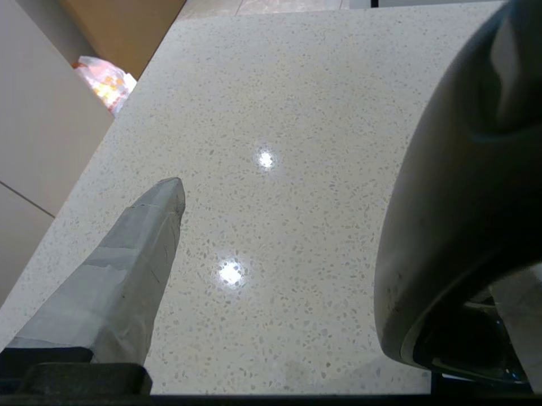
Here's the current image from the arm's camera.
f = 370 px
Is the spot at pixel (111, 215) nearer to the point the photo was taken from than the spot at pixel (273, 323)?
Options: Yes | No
No
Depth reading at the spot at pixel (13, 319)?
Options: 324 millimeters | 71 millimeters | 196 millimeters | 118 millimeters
324 millimeters
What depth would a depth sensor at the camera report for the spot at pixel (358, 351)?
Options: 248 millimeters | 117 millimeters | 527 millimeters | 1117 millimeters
248 millimeters
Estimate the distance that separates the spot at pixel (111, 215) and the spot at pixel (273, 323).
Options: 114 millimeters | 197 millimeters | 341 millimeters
197 millimeters
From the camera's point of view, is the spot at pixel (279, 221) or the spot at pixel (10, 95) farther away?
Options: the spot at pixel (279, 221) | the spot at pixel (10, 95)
the spot at pixel (10, 95)
